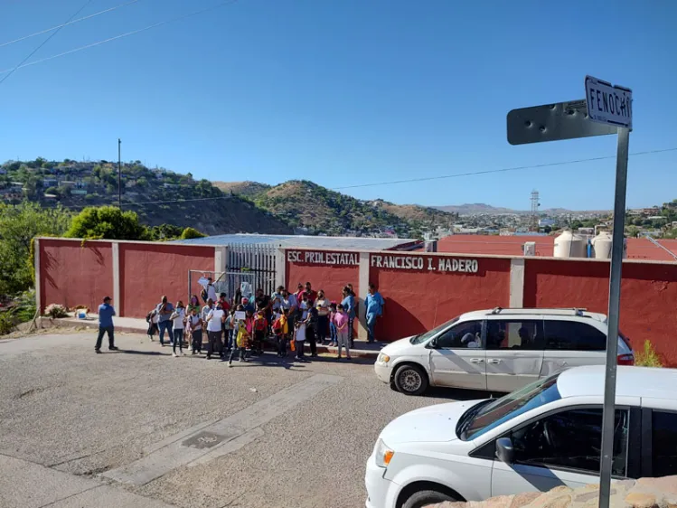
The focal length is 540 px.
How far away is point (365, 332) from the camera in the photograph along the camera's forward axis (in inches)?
595

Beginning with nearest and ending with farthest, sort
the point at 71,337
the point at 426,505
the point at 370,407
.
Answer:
1. the point at 426,505
2. the point at 370,407
3. the point at 71,337

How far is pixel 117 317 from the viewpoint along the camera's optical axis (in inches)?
775

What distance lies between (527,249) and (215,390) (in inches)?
384

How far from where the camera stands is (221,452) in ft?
24.7

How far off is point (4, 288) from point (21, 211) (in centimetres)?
494

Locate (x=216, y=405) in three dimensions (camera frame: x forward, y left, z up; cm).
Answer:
(964, 220, -273)

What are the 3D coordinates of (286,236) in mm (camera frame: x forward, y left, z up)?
(23377, 2289, 767)

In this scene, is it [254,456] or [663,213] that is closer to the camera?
[254,456]

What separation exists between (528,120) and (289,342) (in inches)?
453

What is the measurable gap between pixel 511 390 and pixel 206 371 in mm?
6676

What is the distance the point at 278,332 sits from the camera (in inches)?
526

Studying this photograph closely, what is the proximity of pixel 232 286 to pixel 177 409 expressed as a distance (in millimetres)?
8142

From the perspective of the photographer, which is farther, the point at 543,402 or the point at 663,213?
the point at 663,213

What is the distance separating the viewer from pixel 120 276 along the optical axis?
20.0 meters

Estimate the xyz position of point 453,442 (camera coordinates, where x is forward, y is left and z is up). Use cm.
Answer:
(467, -100, -165)

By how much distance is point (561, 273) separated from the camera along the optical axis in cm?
1307

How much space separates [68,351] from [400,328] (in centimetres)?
917

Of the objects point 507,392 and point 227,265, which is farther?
point 227,265

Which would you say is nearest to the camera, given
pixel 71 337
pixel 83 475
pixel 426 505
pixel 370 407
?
pixel 426 505

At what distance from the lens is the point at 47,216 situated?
91.9 ft

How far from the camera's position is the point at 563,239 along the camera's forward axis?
14.4 metres

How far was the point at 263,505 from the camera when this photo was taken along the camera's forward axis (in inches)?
237
